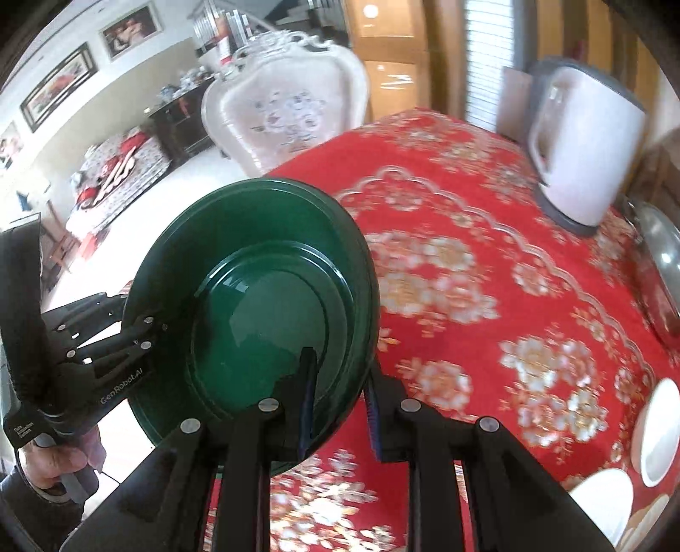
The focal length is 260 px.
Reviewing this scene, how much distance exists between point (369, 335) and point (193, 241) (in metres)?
0.144

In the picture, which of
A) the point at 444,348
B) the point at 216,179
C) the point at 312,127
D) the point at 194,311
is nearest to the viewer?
the point at 194,311

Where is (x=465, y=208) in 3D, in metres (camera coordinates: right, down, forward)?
(0.175, -0.110, 0.317)

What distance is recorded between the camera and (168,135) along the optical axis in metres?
2.137

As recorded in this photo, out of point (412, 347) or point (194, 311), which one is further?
point (412, 347)

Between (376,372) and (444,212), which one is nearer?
(376,372)

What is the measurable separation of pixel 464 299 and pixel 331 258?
0.539ft

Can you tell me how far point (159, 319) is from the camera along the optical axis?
0.506ft

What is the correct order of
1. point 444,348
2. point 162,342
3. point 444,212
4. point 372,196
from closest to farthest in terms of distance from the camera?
1. point 162,342
2. point 444,348
3. point 444,212
4. point 372,196

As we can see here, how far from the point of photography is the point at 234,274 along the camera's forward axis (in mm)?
181

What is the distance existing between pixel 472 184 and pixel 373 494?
416 mm

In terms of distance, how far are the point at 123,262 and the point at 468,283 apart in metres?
2.447

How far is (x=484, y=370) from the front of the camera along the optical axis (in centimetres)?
20.8

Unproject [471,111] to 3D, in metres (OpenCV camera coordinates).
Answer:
(0.516, -0.679, 0.738)

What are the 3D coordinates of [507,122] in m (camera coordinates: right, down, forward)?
(0.579, -0.565, 0.614)

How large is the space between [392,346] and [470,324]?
0.270 feet

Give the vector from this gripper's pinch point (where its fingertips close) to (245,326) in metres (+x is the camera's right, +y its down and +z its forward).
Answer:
(-0.064, -0.010, 0.042)

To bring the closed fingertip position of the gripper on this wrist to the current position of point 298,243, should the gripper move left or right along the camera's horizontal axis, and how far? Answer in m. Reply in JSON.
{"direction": "left", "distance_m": 0.026}

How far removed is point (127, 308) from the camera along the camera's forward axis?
145 mm

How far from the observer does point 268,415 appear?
0.074 meters

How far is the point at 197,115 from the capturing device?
7.215ft

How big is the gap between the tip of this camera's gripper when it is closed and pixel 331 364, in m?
0.017

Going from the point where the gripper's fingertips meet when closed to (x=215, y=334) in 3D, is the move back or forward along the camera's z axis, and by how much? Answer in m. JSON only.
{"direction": "forward", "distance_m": 0.045}

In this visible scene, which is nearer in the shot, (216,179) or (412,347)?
(412,347)

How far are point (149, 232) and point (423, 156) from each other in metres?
2.272

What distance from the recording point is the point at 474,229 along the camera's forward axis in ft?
0.968

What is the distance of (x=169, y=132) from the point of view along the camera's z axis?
2.112 meters
